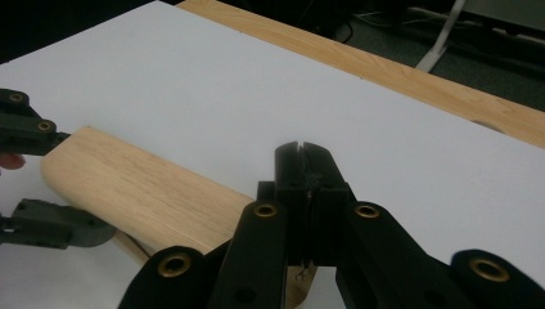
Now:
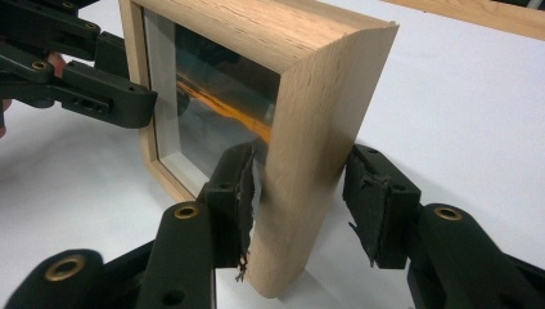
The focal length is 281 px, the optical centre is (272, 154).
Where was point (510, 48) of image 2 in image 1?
[422, 116]
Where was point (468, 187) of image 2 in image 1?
hidden
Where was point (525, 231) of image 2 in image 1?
hidden
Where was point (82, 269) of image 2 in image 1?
on the gripper
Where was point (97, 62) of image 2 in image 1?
moved
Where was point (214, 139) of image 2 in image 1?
hidden
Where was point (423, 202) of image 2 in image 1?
hidden
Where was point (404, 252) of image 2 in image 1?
on the gripper
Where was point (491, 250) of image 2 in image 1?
on the gripper
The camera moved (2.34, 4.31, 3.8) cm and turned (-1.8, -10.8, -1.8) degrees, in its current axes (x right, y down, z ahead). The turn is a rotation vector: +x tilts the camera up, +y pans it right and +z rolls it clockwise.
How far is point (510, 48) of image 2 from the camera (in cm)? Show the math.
In image 1: (422, 116)
Lens distortion: small
Without the rotation = (422, 116) rotated by (1.8, 10.8, 1.8) degrees = (501, 108)
Parallax in y = 108 − 48 = 60 px
Pixels from centre = 108 − 154 = -46 px
Depth = (focal length × move down − pixels from centre × move ahead) ÷ parallax = (281 × 4.31 − (-46) × 3.8) ÷ 60 = (1211.11 − (-174.8)) ÷ 60 = 1385.91 ÷ 60 = 23.1 cm
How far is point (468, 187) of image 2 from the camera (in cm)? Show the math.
In image 1: hidden, so can't triangulate
Depth by eye ≈ 16.2 cm
